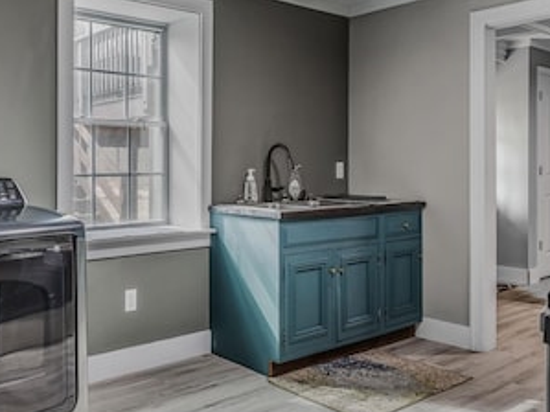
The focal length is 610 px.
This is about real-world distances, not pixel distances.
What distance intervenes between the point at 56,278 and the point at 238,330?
1.61 m

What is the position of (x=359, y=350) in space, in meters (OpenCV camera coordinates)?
(0.50, 0.89, 3.94)

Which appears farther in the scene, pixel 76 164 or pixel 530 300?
pixel 530 300

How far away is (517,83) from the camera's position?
6194mm

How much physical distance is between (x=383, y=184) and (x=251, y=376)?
1.78 meters

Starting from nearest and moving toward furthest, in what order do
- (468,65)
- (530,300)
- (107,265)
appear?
(107,265) → (468,65) → (530,300)

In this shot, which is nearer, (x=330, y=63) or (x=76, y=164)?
(x=76, y=164)

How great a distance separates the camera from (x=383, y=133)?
447cm

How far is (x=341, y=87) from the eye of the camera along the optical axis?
4565 millimetres

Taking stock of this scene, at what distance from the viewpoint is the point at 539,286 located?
626 centimetres

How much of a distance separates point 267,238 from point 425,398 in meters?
1.11

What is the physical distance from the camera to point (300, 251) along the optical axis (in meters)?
3.46

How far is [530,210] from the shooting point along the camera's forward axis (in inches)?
245

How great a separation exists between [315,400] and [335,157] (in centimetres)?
195

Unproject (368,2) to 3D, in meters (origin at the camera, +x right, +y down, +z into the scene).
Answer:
(0.64, -1.45, 4.40)

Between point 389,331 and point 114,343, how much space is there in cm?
179

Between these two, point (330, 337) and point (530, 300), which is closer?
point (330, 337)

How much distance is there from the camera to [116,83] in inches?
139

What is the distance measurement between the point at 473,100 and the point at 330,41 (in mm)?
1082

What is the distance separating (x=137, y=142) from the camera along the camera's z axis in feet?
12.0

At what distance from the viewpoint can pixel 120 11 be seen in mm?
3378

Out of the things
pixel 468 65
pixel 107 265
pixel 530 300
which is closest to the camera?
pixel 107 265

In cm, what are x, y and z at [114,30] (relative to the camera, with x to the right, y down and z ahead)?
(-96, -105, 349)
